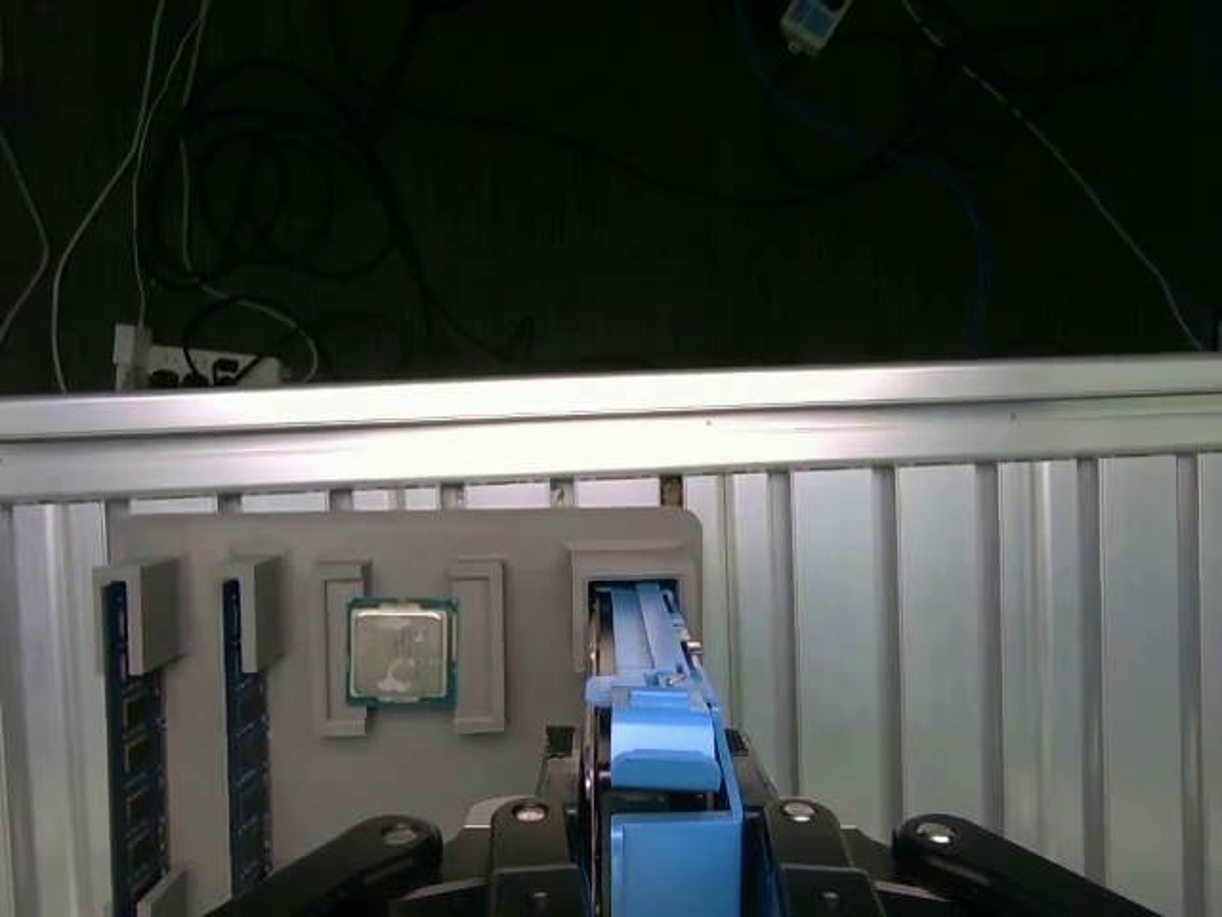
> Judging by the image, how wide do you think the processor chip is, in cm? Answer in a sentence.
To fit around the processor chip, the fingers should spread 3.4 cm.
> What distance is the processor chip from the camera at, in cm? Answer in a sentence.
Along the camera's viewing axis, the processor chip is 25.5 cm out.
